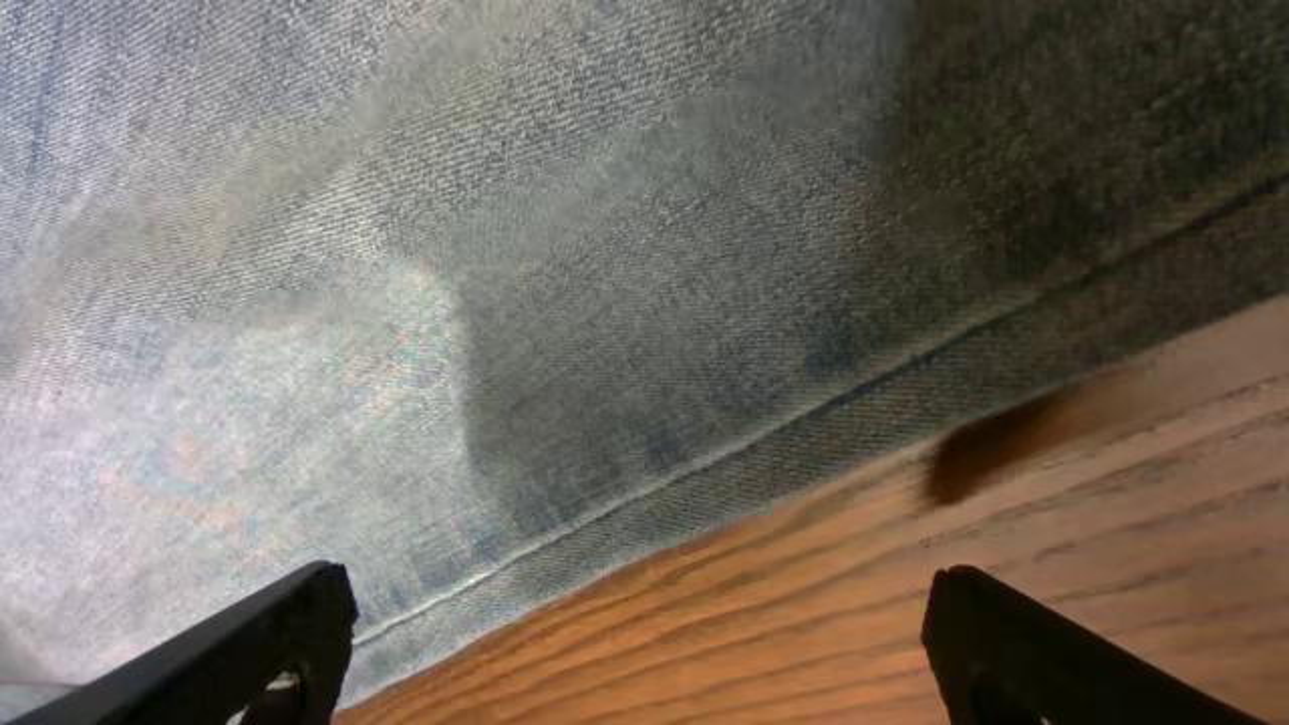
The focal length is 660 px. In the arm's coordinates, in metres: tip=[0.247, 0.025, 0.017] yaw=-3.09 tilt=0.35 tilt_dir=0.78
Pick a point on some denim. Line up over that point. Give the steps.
Denim: at (494, 278)
Where the gripper would land: (678, 470)
Offset right in the image ≈ -0.030 m
Offset up in the image ≈ 0.034 m
Image right, in the arm's axes = (cos(yaw), sin(yaw)) = (cos(-3.09), sin(-3.09)) = (-0.999, -0.052)
Image up, in the arm's axes = (-sin(yaw), cos(yaw)) = (0.052, -0.999)
Move = offset right × image right + offset up × image up = -0.030 × (-0.999, -0.052) + 0.034 × (0.052, -0.999) = (0.032, -0.032) m
Target = tip + move = (0.247, 0.025) + (0.032, -0.032) = (0.279, -0.007) m
Length of the move = √(0.032² + (-0.032)²) = 0.045 m
Lined up to begin with (within 0.02 m)? 0.045 ≥ 0.02, so no
